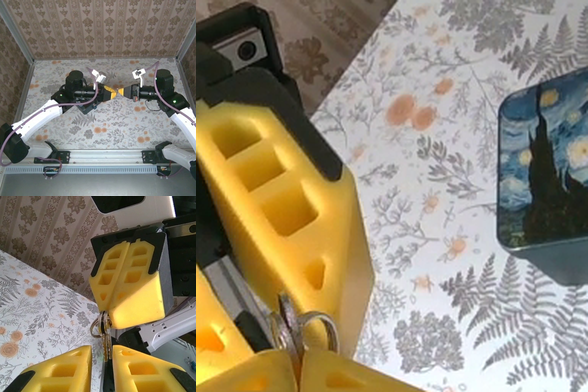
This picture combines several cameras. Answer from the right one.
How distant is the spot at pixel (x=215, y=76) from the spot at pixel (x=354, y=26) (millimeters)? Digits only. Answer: 719
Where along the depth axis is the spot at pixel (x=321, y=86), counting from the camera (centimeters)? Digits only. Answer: 84.4
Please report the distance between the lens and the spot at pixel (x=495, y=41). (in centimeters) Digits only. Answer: 61.4
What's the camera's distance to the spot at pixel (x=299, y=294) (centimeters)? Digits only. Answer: 10.9
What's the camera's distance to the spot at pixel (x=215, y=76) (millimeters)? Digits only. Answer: 143
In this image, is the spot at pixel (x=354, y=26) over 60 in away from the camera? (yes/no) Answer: No.
